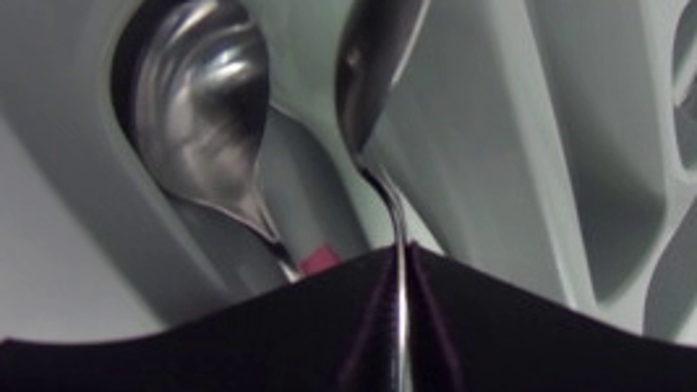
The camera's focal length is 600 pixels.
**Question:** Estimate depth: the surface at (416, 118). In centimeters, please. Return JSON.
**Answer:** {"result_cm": 11.6}

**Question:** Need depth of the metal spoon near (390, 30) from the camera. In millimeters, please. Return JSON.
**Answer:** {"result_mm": 75}

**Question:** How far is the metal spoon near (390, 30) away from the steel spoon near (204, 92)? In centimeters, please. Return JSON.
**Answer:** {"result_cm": 2.8}

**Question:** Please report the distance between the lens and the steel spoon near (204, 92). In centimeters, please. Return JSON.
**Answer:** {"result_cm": 8.4}

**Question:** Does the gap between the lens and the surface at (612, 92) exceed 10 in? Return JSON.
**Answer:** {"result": false}

